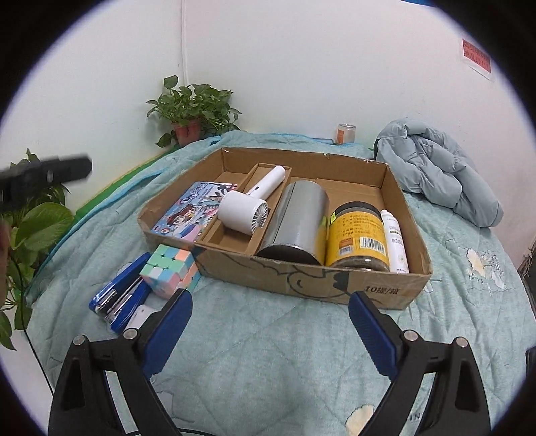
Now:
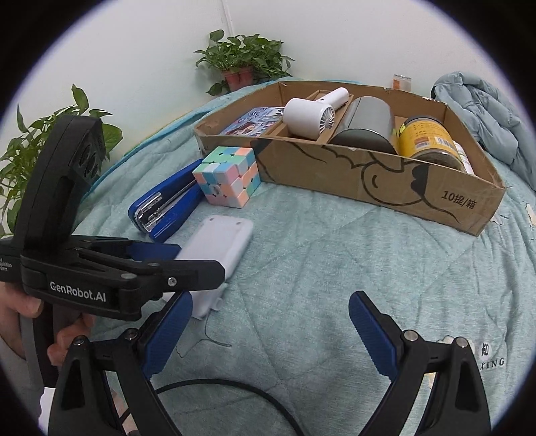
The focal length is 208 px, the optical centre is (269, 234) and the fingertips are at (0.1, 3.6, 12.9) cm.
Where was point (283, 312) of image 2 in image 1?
[227, 398]
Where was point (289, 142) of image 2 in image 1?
[221, 252]
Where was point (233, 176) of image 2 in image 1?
[175, 282]
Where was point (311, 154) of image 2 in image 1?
[241, 263]
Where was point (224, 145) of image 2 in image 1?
[166, 244]
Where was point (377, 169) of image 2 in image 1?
[300, 276]
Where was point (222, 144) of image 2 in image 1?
[164, 242]
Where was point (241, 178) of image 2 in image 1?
[182, 281]
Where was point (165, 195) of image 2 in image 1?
[119, 290]
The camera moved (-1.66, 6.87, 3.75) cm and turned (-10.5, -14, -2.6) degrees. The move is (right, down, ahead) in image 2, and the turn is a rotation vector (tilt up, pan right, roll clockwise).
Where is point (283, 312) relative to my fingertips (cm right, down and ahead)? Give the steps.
In image 1: (227, 398)
Lens distortion: too large to triangulate
Depth by eye ≈ 14.7 cm
Right of the camera ≈ 1.0 cm
Down from the camera ≈ 5.8 cm
Offset = (right, down, depth) - fingertips = (1.0, 5.8, 14.7) - (0.1, 3.6, 12.9) = (0.9, 2.2, 1.8) cm
Between the fingers? no
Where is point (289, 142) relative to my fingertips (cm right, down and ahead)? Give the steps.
In image 1: (221, 252)
Lens distortion: too large to triangulate
Depth by eye ≈ 19.2 cm
Right of the camera ≈ 2.0 cm
Down from the camera ≈ -9.1 cm
Offset = (right, down, depth) - fingertips = (2.0, -9.1, 19.2) - (0.1, 3.6, 12.9) = (1.9, -12.7, 6.3) cm
Between the fingers? no
